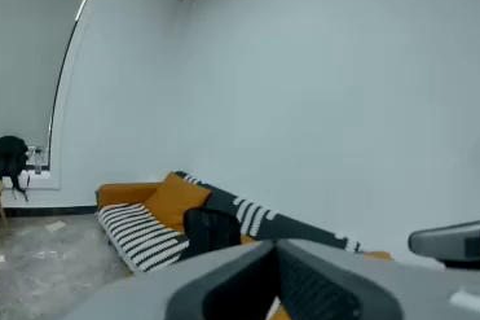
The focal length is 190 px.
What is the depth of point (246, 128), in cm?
128.7
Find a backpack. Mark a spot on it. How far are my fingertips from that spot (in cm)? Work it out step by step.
Where the fingertips would meet: pixel (277, 237), depth ≈ 11.0 cm
Backpack: pixel (212, 228), depth ≈ 66.3 cm
Ahead = object depth − fingertip depth = 66.3 − 11.0 = 55.3 cm
Right of the fingertips ≈ -19.4 cm
Down from the fingertips ≈ 23.9 cm
Straight-line distance = √(ahead² + right² + down²) = √(55.3² + (-19.4)² + 23.9²) = 63.3 cm
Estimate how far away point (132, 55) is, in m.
1.676
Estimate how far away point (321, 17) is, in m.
1.055
